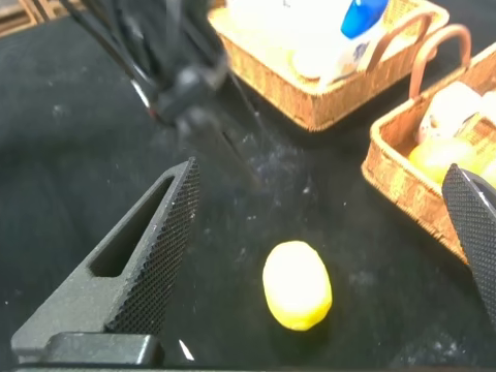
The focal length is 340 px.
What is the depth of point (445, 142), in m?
0.361
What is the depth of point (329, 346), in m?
0.308
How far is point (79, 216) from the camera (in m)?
0.393
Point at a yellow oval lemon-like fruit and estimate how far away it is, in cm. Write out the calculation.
Location: (295, 275)
Edge pixels: (286, 243), (307, 328)
Size in pixels = sqrt((307 - 286)**2 + (328 - 243)**2) = 88 px
Real size ~ 8.0 cm
Distance = focal length * real size / size in pixels = 340 * 8.0 / 88 = 30.9 cm
